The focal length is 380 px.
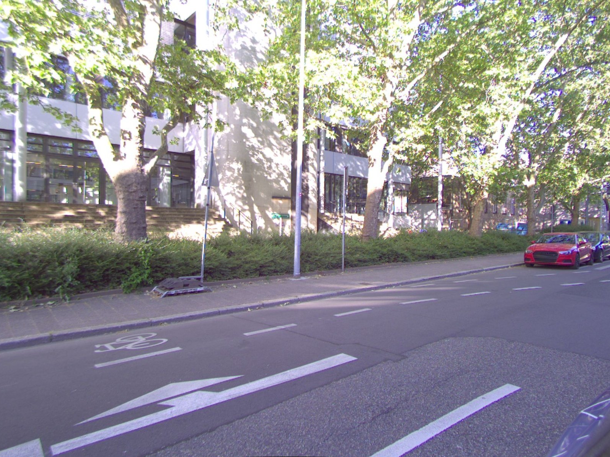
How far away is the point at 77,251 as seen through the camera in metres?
7.10

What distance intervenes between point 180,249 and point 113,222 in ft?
5.07

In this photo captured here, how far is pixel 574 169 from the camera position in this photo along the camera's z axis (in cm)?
2675

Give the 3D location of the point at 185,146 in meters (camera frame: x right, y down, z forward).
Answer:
(-6.88, -4.59, 21.54)

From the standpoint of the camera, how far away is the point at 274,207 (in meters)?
20.3

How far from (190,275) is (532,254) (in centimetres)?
1382

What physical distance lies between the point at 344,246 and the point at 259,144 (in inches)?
378

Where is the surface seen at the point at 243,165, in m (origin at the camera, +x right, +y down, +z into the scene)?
(-3.12, -3.07, 19.01)

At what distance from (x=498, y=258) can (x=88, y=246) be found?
17010 millimetres

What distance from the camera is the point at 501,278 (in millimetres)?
11749

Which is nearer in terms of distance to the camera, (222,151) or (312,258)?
(312,258)

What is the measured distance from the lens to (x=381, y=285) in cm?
1011

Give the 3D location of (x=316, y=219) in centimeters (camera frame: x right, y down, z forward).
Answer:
(66, -52, 2267)

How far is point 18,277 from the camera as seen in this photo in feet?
21.3

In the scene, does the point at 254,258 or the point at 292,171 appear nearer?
the point at 254,258

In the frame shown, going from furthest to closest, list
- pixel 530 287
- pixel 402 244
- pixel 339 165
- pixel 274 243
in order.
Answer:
1. pixel 339 165
2. pixel 402 244
3. pixel 274 243
4. pixel 530 287

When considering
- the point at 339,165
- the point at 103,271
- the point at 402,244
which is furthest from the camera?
the point at 339,165

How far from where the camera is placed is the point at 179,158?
24.1 metres

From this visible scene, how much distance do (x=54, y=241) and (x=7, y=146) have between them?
1398cm

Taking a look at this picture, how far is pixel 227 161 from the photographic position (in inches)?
743

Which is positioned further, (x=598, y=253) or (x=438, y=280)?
(x=598, y=253)

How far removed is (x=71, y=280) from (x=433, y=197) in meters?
42.5

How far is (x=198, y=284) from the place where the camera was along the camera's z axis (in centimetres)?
810
